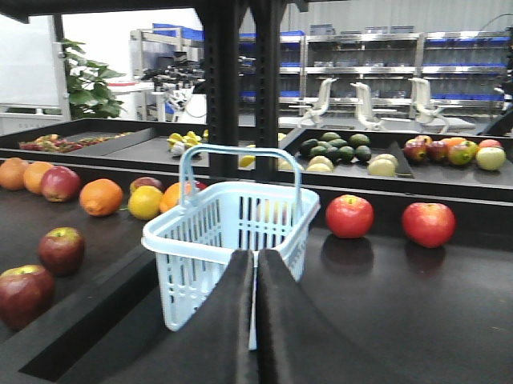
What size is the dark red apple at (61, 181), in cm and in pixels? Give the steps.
Actual span ≈ 9.5 cm
Endpoints: (61, 166), (61, 201)
Span in pixels = 201 - 166 = 35 px
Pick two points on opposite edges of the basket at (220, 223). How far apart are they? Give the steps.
Actual span ≈ 21.7 cm
Endpoints: (153, 251), (303, 189)
Span in pixels = √((303 - 153)² + (251 - 189)²) = 162 px
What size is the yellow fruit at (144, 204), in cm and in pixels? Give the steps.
Actual span ≈ 8.1 cm
Endpoints: (141, 219), (148, 186)
Span in pixels = √((148 - 141)² + (219 - 186)²) = 34 px
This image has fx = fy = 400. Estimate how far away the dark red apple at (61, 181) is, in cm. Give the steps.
Depth = focal length × actual span / span in pixels = 400 × 9.5 / 35 = 108.6 cm
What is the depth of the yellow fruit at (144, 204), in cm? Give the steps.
Depth = focal length × actual span / span in pixels = 400 × 8.1 / 34 = 95.3 cm
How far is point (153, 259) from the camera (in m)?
0.629
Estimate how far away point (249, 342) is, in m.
0.095
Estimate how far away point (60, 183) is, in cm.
106.0
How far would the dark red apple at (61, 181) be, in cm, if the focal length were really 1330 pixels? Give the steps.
Depth = focal length × actual span / span in pixels = 1330 × 9.5 / 35 = 361.0 cm
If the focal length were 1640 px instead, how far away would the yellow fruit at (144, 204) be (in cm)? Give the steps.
Depth = focal length × actual span / span in pixels = 1640 × 8.1 / 34 = 390.7 cm
